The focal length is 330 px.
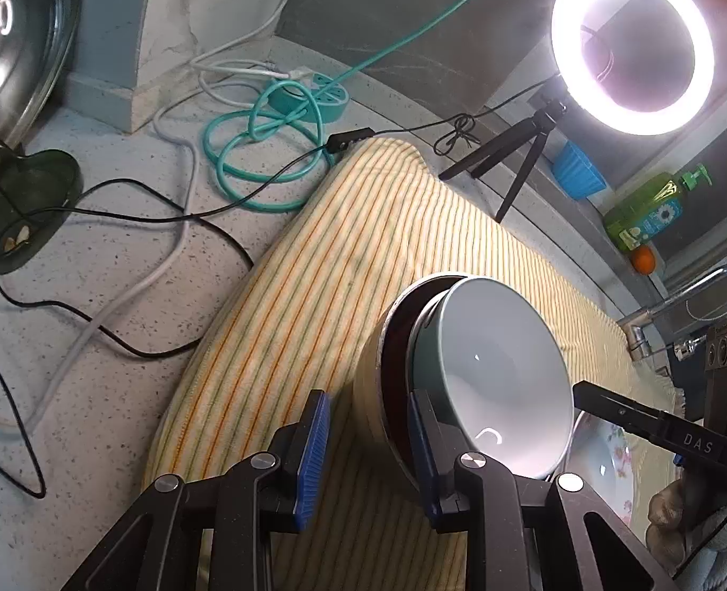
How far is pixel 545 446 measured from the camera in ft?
0.434

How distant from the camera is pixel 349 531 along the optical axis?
15.8 cm

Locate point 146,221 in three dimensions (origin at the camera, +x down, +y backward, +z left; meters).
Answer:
(-0.061, -0.214, 0.172)

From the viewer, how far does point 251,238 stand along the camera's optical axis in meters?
0.259

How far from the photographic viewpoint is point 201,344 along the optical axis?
18.3cm

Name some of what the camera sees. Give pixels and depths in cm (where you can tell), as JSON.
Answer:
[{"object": "soap bottle", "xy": [648, 217]}, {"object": "pale blue bowl", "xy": [504, 376], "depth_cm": 16.0}, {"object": "blue cup", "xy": [579, 169], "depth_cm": 44.2}, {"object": "tripod", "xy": [632, 47]}, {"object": "tap", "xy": [684, 294]}, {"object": "teal hose coil", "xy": [260, 142], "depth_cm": 32.0}]

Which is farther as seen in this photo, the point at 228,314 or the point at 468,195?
the point at 468,195

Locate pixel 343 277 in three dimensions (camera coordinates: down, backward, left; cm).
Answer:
(-1.3, -24.3, 1.5)

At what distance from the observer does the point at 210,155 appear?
277 millimetres

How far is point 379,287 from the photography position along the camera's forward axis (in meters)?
0.253

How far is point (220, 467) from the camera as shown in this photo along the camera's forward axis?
0.482 ft

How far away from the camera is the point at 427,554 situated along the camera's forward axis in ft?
0.544

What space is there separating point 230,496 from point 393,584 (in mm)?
170

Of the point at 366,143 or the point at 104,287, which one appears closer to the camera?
the point at 104,287

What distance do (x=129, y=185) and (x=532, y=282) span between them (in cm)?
44.8

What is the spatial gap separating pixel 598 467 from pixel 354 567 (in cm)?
26.7

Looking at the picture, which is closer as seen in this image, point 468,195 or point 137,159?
point 137,159

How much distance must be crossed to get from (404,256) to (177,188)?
214 mm
